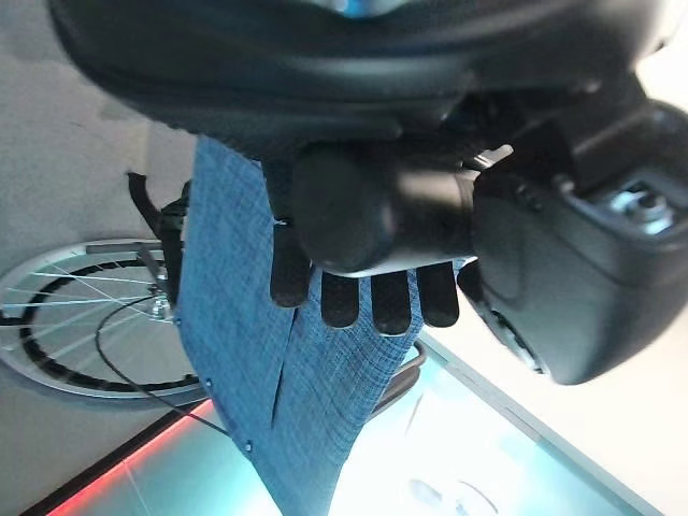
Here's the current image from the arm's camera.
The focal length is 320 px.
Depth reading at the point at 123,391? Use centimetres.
The point at 123,391 sits about 47.2 centimeters away.

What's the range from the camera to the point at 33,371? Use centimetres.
The depth is 45.1 centimeters.

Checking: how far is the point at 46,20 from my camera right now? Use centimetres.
48.5 centimeters or so.

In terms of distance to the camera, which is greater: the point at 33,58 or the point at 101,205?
The point at 101,205 is further away.

